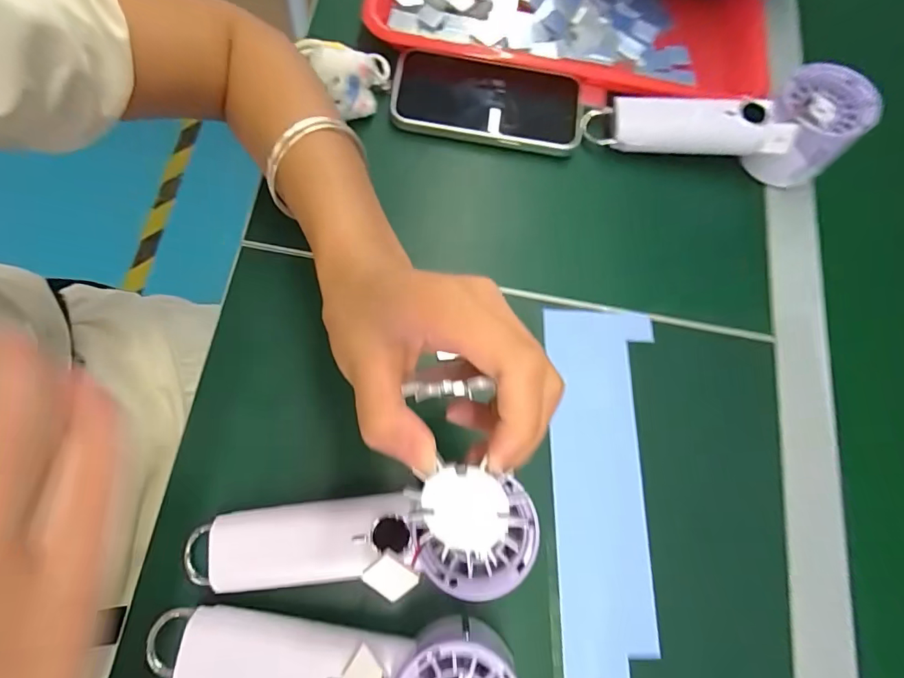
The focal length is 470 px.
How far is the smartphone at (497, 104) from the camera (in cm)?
37.4
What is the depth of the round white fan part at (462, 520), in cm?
17.8
